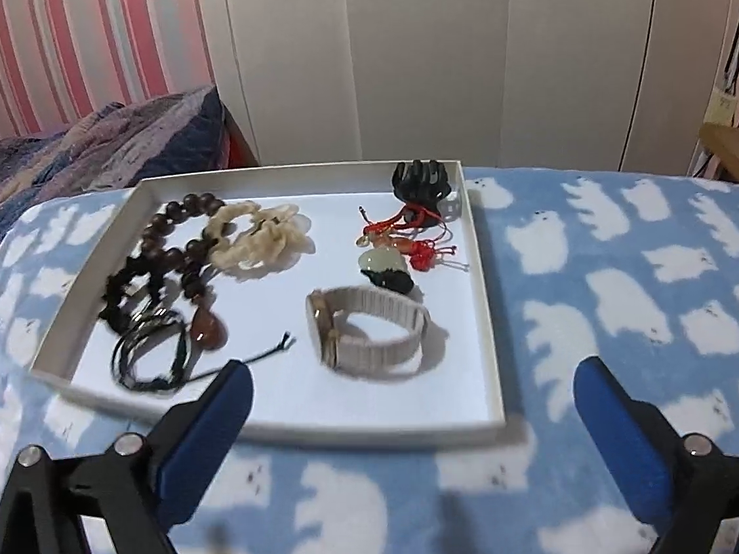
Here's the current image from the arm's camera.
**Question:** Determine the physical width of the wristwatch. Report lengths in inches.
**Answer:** 2.7 inches.

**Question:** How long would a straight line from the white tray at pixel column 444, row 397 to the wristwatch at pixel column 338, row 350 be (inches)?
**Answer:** 2.7 inches.

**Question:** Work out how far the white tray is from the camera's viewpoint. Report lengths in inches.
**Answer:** 9.1 inches.

